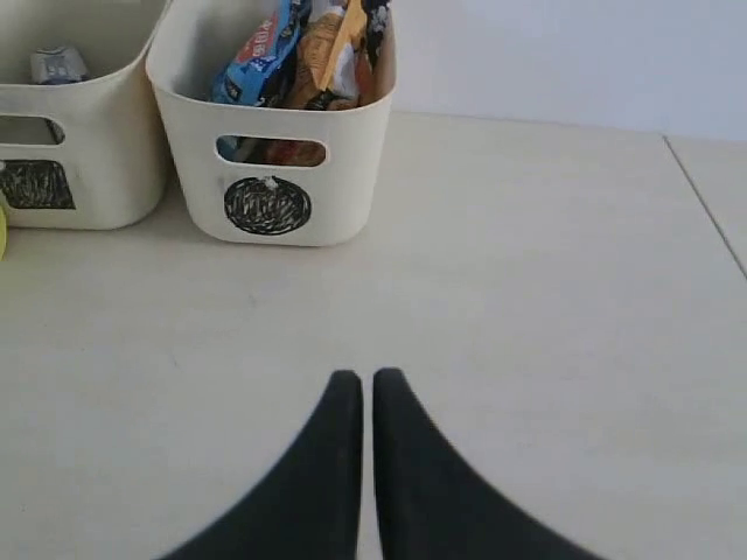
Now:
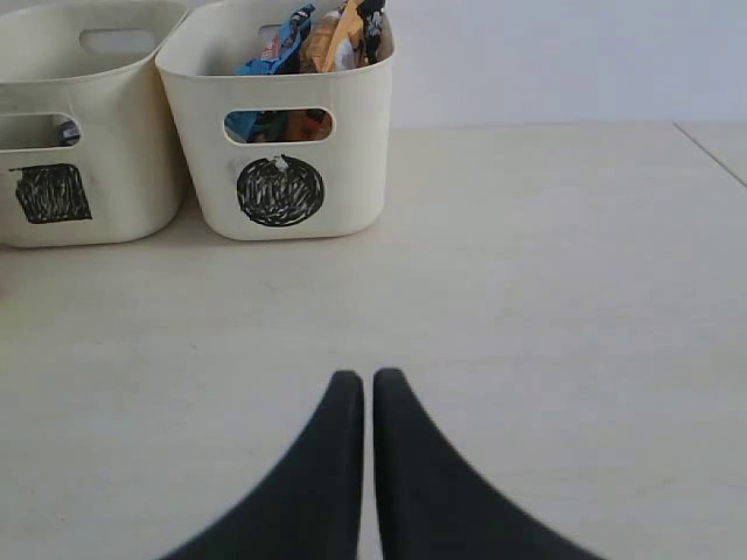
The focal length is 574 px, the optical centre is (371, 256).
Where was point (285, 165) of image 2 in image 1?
[275, 184]
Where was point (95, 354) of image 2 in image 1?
[78, 364]
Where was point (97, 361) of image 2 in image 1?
[80, 372]
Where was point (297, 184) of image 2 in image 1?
[285, 202]
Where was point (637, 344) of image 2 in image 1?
[585, 402]
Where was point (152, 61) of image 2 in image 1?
[142, 66]
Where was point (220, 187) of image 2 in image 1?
[207, 196]
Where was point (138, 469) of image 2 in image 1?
[119, 497]
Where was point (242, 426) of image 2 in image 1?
[216, 459]
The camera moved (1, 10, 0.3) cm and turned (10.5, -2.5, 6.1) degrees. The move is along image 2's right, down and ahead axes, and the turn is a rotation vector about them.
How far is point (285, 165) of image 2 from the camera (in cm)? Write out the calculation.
Same point in image 1: (275, 184)
Lens distortion: small
Without the rotation = (275, 184) rotated by (-10.5, 2.5, -6.1) degrees = (300, 299)
Shift in y = 299 - 165 = 134 px
Pixels from centre = 299 - 256 = 43 px
Depth = (focal length * move down - pixels from centre * move ahead) / shift = (574 * 10 - 43 * 0.3) / 134 = (5740 - 12.9) / 134 = 5727.1 / 134 = 42.7 cm
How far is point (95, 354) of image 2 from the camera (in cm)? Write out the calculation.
Same point in image 1: (78, 364)
Lens distortion: small
Without the rotation = (78, 364) rotated by (-10.5, 2.5, -6.1) degrees = (112, 506)
Shift in y = 506 - 354 = 152 px
Pixels from centre = 506 - 256 = 250 px
Depth = (focal length * move down - pixels from centre * move ahead) / shift = (574 * 10 - 250 * 0.3) / 152 = (5740 - 75) / 152 = 5665 / 152 = 37.3 cm
